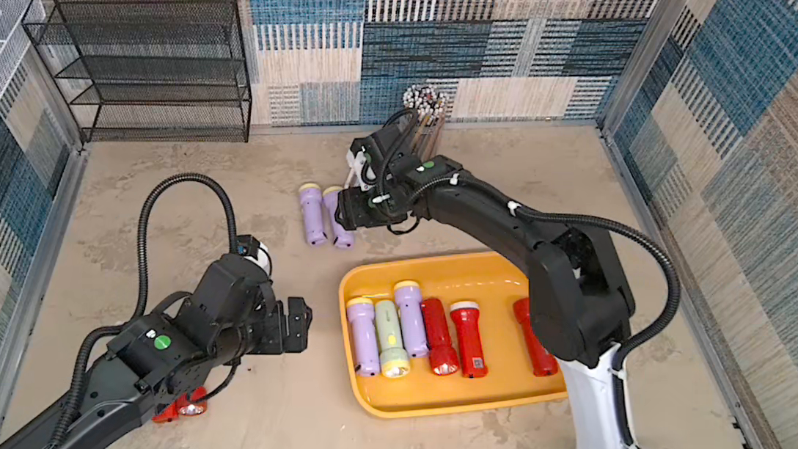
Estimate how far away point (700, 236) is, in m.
0.980
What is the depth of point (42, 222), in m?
1.133
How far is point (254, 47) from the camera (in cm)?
110.9
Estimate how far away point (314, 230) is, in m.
1.028
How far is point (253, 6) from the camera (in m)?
1.037
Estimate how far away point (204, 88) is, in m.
1.175
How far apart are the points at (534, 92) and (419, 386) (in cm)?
68.6
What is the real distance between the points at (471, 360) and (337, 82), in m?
0.614
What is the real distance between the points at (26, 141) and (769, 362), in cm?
131.3
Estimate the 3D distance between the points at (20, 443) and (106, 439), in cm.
7.1
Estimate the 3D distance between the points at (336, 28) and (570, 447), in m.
0.808
